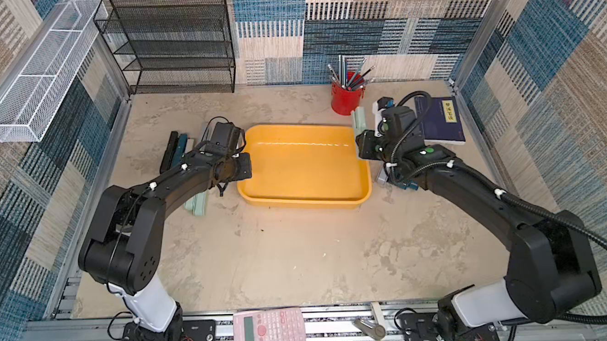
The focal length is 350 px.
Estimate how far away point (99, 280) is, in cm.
49.4
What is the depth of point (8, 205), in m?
0.731
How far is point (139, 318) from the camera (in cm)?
58.9
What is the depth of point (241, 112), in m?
1.164
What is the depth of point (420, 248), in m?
0.874
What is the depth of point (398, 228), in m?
0.909
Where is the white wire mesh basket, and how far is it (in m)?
(26, 107), 0.722 m
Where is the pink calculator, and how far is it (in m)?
(262, 329), 0.751 m
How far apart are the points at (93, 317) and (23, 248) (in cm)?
21.9
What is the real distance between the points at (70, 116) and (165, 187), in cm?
57.6
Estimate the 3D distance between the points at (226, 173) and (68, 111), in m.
0.518
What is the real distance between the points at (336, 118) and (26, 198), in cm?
86.2
